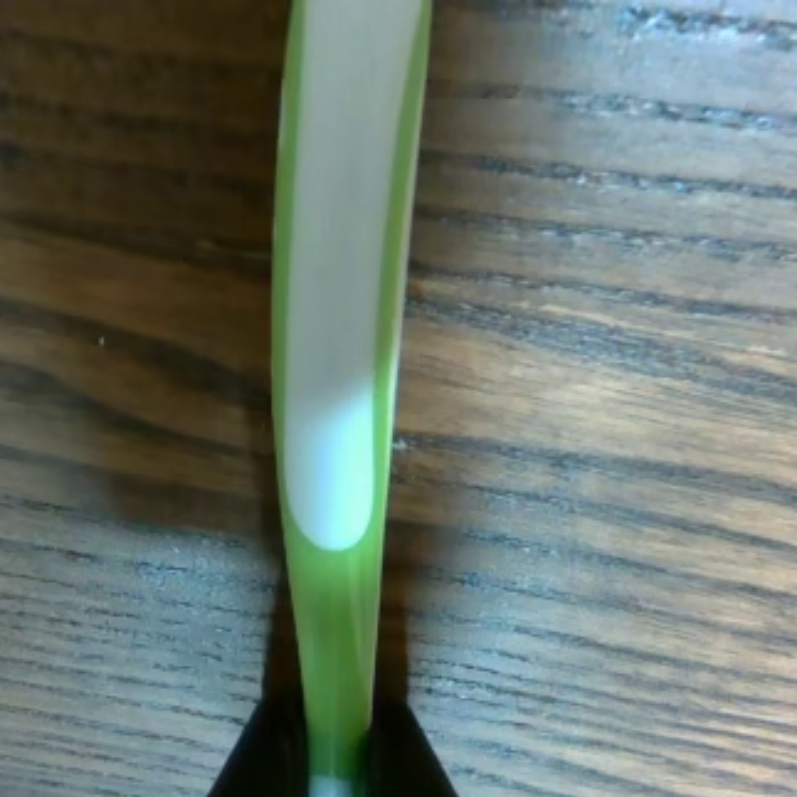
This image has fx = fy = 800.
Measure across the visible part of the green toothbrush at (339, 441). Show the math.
True size ~ 1.0 cm
Edge pixels: (278, 437), (389, 445)
Size in the image = sqrt((389 - 278)**2 + (445 - 437)**2) = 111 px
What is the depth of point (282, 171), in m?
0.062
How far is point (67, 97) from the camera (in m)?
0.061
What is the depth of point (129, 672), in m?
0.092
